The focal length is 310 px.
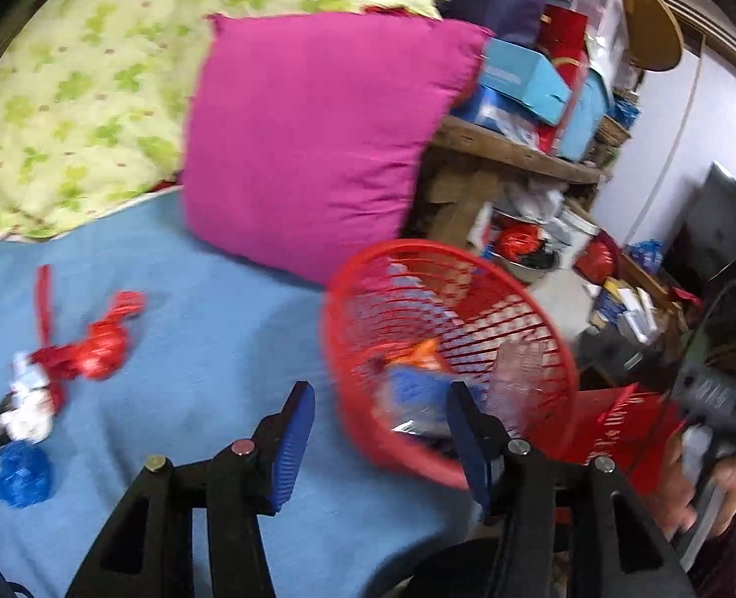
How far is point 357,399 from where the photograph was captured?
0.164m

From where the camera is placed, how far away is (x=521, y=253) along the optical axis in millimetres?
1124

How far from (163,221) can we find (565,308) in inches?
65.14

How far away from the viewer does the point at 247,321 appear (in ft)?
1.139

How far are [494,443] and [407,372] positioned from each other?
0.155 metres

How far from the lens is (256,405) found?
0.275m

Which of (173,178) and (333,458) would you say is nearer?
(333,458)

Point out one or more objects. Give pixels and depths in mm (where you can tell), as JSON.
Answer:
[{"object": "green-flowered quilt", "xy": [80, 94]}, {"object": "blue sheet", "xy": [200, 318], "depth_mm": 330}, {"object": "white-and-black crumpled scrap", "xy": [23, 407]}, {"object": "crumpled red wrapper", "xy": [93, 345]}, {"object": "blue crumpled bag", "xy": [16, 474]}, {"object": "magenta pillow", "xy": [319, 134], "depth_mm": 266}]

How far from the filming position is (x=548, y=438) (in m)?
0.196

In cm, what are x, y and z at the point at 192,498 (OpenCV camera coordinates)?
(-5.1, 5.6, 6.2)

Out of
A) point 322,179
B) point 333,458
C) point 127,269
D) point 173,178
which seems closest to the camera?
point 333,458

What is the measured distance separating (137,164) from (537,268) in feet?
4.875

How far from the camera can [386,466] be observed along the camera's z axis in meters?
0.260

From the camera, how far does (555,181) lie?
2.970 feet

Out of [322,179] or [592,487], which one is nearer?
[592,487]

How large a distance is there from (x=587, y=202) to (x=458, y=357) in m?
1.956

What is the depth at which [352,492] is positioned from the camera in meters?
0.234

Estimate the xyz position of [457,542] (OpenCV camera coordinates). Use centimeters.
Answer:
(8.4, 23.4, 21.4)
